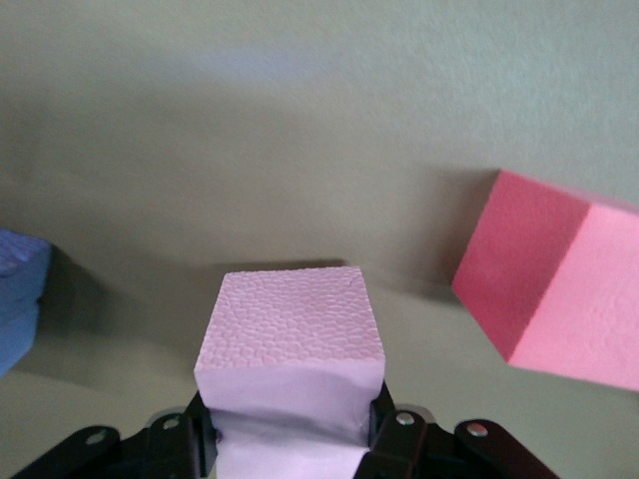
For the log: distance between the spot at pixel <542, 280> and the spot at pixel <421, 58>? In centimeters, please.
9.3
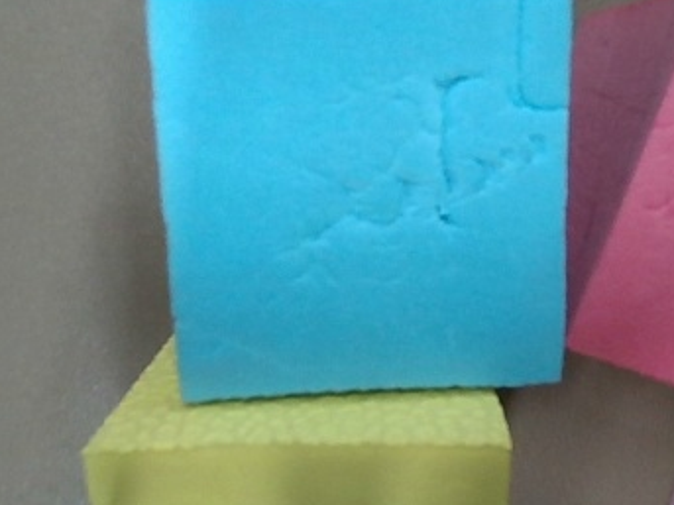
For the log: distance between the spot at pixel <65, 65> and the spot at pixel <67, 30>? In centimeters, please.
0.7
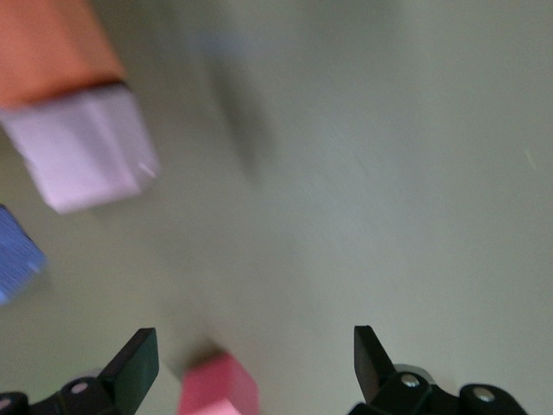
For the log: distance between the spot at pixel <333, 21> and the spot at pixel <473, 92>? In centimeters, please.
13.1
